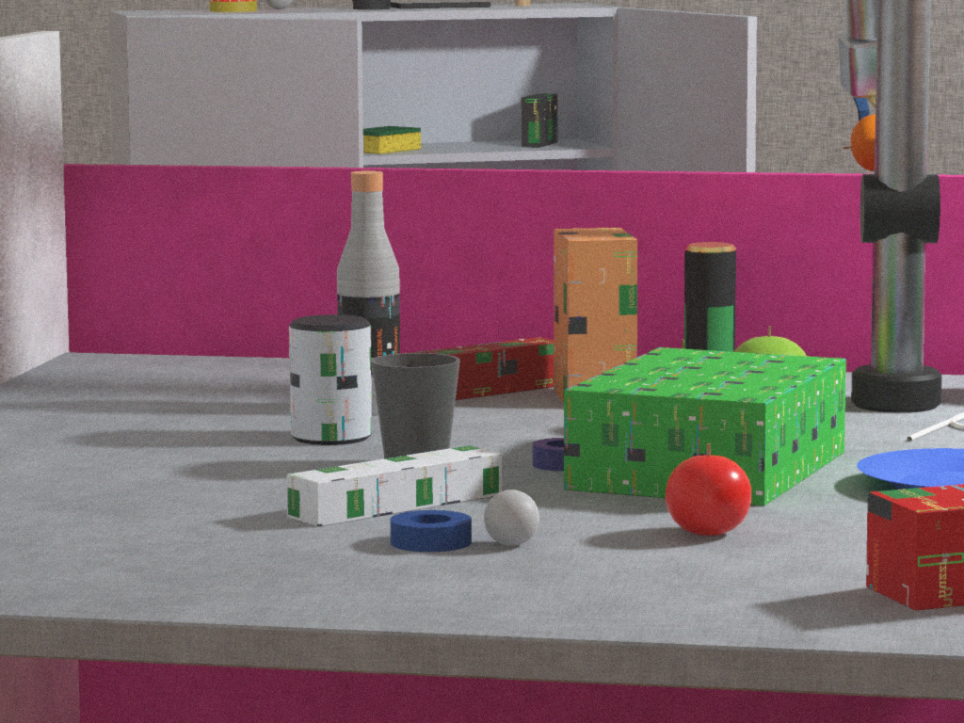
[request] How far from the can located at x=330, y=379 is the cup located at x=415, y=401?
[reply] Roughly 0.15 metres.
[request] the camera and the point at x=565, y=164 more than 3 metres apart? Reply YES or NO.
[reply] YES.
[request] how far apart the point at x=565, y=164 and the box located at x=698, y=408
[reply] Roughly 2.07 metres.
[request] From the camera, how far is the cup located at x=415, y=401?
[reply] Roughly 2.43 metres.
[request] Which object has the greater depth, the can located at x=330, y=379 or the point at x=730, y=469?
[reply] The can located at x=330, y=379.
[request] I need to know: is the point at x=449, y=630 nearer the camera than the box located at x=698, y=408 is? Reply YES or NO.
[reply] YES.
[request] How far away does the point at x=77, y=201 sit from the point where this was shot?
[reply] Roughly 3.13 metres.
